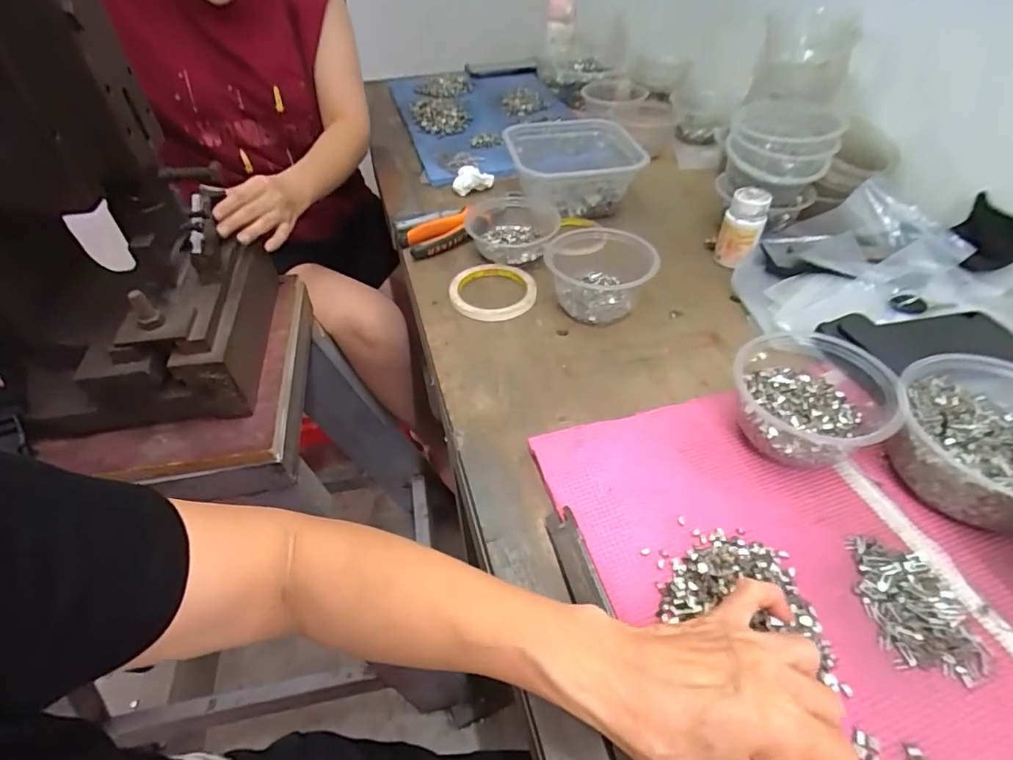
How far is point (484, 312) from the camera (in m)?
0.584
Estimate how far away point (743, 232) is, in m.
0.579
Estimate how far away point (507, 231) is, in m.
0.624
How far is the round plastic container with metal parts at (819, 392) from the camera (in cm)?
41.3
